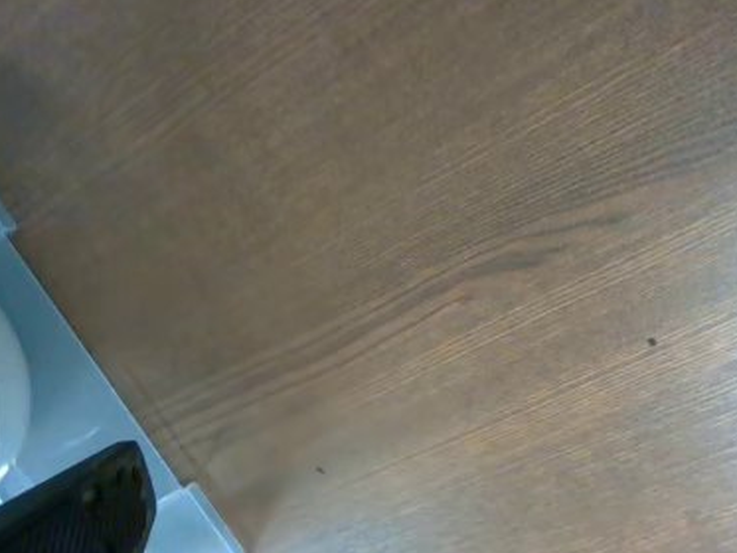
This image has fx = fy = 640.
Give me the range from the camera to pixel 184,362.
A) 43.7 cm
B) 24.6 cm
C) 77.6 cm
A
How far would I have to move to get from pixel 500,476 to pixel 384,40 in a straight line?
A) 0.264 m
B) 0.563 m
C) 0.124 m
A
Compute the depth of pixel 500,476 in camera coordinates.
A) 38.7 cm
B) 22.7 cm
A
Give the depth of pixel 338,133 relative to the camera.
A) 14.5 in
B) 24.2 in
A
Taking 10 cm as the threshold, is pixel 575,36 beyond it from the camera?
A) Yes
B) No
A
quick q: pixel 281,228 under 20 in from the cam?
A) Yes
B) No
A
